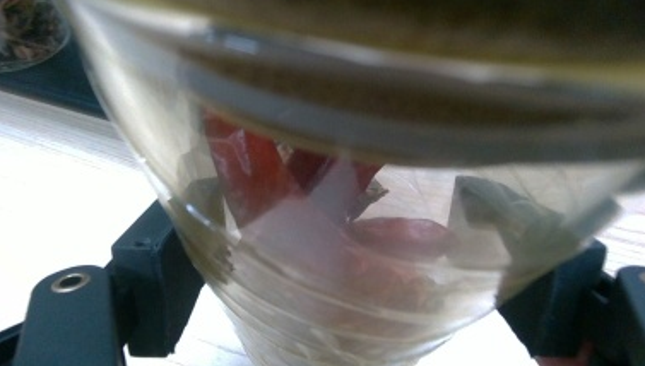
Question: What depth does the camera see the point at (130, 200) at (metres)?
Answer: 0.180 m or so.

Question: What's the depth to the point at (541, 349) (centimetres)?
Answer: Depth: 7.5 cm.

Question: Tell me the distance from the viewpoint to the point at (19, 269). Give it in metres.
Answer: Maybe 0.157 m.

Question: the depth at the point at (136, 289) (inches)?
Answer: The point at (136, 289) sits about 2.7 in away.

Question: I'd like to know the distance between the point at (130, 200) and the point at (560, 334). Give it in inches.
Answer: It's about 7.0 in.

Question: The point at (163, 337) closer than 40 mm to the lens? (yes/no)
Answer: No

